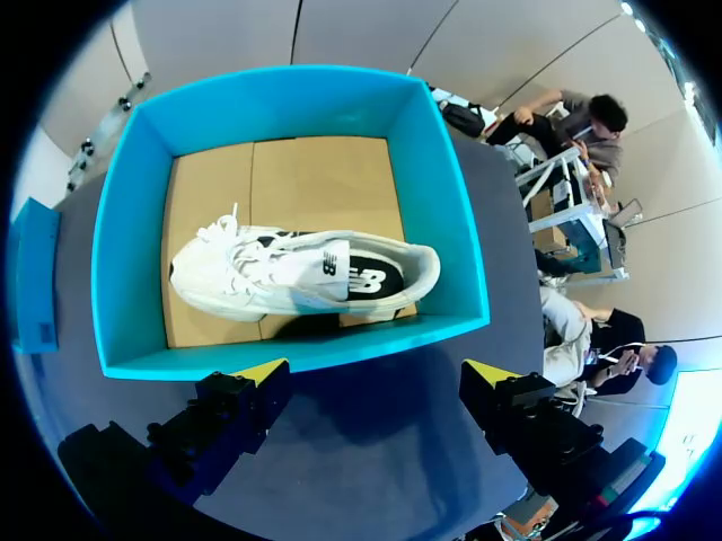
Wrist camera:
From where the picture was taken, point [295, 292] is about 18.9 centimeters away.
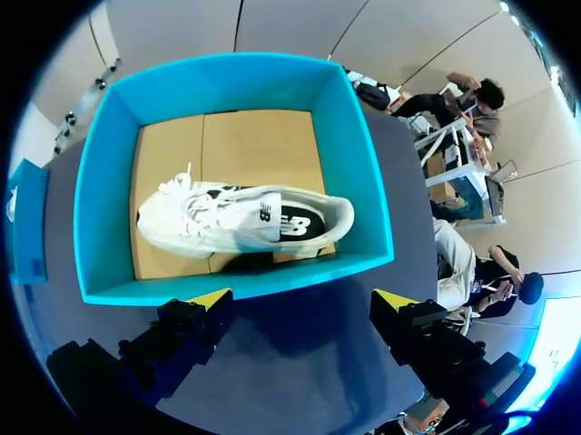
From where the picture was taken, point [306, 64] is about 21.4 centimeters away.
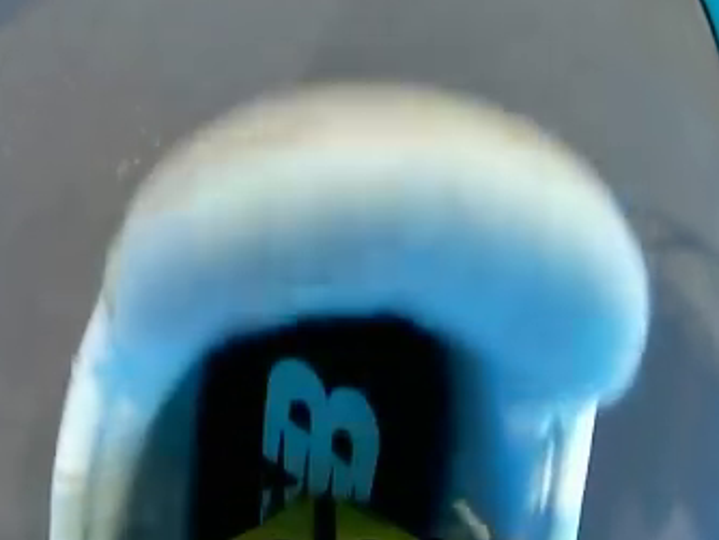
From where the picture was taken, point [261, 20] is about 15.3 centimeters away.
